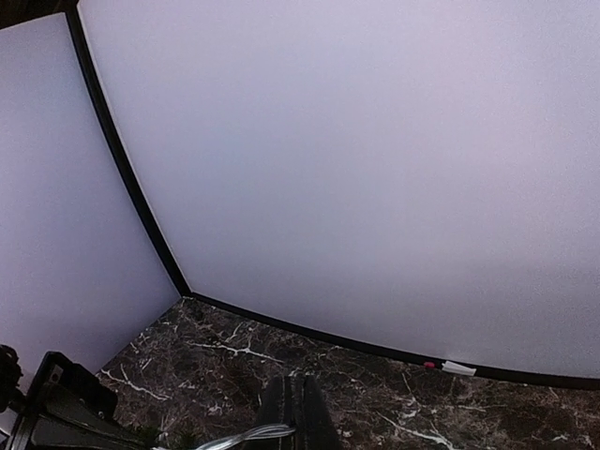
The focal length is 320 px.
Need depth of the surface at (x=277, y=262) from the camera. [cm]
I'd estimate 65.4 cm.
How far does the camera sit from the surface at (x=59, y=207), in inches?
I'd say 26.7 in.
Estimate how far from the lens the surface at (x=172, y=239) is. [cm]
88.2 cm, roughly.
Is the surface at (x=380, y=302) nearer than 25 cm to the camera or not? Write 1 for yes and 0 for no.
0
